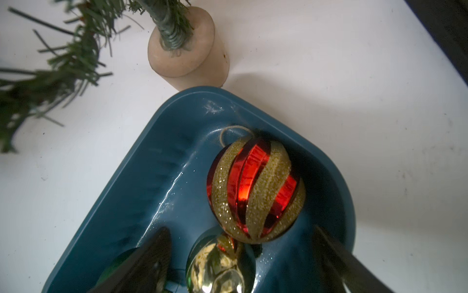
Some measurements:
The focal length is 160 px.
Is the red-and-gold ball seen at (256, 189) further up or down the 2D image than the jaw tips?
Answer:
up
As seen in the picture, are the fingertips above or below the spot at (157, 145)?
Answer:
below
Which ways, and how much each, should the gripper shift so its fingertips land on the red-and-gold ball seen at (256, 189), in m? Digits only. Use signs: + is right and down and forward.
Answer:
0.012, -0.015, 0.021
